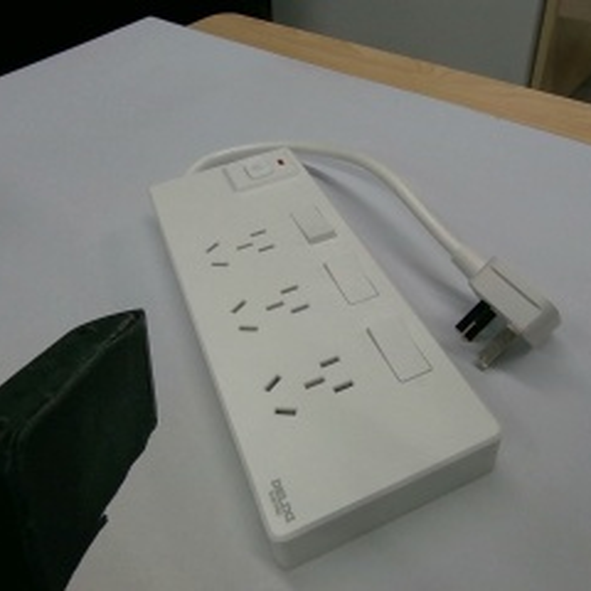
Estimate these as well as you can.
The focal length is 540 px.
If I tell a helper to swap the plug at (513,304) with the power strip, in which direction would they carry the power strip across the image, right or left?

right

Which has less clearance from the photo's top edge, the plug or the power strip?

the plug

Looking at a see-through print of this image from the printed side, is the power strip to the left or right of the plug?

left

